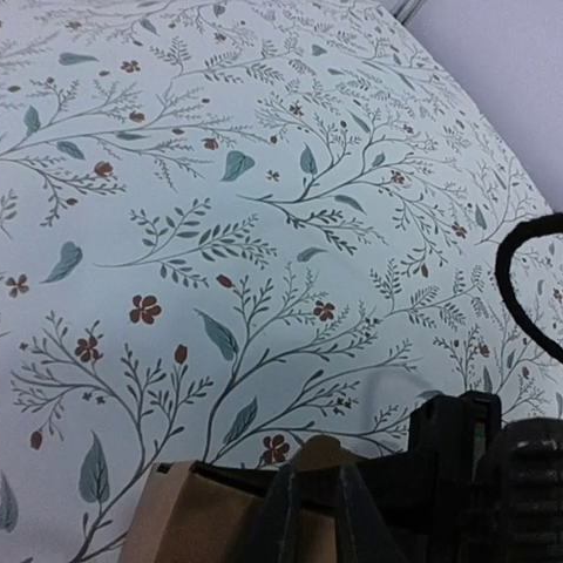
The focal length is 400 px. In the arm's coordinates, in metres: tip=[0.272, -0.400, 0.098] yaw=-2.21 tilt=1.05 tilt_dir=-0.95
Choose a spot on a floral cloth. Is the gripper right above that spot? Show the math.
Floral cloth: pixel (230, 216)
Going straight down, the gripper lands at: (220, 483)
Error right in the picture ≈ -0.010 m (measured parallel to the ground, though from here the point appears right of the landing spot)
Error up in the picture ≈ 0.152 m
Picture right, in the arm's axes = (cos(yaw), sin(yaw)) = (cos(-2.21), sin(-2.21)) = (-0.597, -0.803)
Picture up, in the arm's axes = (-sin(yaw), cos(yaw)) = (0.803, -0.597)
Move = error right × picture right + error up × picture up = -0.010 × (-0.597, -0.803) + 0.152 × (0.803, -0.597) = (0.128, -0.083) m
Target = tip + move = (0.272, -0.400) + (0.128, -0.083) = (0.400, -0.483) m
Distance to move = √(0.128² + (-0.083)²) = 0.153 m
Lined up (within 0.02 m)? 0.153 ≥ 0.02, so no
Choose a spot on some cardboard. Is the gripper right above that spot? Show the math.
Cardboard: pixel (194, 519)
Going straight down, the gripper lands at: (220, 483)
Error right in the picture ≈ -0.029 m
Error up in the picture ≈ -0.011 m
Picture right, in the arm's axes = (cos(yaw), sin(yaw)) = (cos(-2.21), sin(-2.21)) = (-0.597, -0.803)
Picture up, in the arm's axes = (-sin(yaw), cos(yaw)) = (0.803, -0.597)
Move = error right × picture right + error up × picture up = -0.029 × (-0.597, -0.803) + (-0.011) × (0.803, -0.597) = (0.008, 0.030) m
Target = tip + move = (0.272, -0.400) + (0.008, 0.030) = (0.280, -0.370) m
Distance to move = √(0.008² + 0.030²) = 0.031 m
Lined up (within 0.02 m)? 0.031 ≥ 0.02, so no
